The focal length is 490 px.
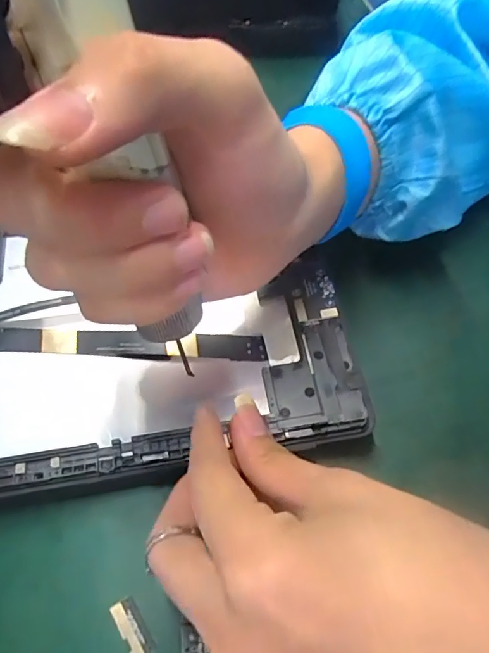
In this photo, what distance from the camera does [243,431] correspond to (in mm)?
208

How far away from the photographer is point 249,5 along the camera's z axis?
0.360 metres

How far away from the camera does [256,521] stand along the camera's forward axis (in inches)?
5.88

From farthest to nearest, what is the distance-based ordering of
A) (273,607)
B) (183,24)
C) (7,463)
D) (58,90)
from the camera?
(183,24)
(7,463)
(273,607)
(58,90)

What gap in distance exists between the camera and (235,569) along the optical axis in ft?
0.451

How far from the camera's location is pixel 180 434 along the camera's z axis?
0.223m

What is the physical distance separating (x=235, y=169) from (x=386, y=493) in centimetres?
11.7

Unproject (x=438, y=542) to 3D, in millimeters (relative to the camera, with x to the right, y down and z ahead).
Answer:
(58, 65, 146)

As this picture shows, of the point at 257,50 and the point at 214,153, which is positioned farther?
the point at 257,50

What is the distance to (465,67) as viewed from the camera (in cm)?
24.3

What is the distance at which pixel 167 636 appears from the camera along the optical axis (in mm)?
206

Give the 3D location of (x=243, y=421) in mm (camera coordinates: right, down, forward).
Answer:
(-1, 41, 211)

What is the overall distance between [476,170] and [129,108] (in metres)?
0.227

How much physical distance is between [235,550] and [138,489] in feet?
0.348

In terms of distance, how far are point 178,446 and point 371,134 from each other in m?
0.166

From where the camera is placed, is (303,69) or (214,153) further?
(303,69)

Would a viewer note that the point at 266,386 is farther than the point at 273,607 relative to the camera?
Yes

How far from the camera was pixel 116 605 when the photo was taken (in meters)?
0.213

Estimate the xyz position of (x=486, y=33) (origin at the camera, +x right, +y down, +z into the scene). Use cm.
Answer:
(12.6, -15.2, 25.9)

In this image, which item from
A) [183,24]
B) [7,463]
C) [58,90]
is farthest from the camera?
[183,24]

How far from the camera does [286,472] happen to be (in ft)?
0.616

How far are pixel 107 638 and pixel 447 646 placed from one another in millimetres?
150
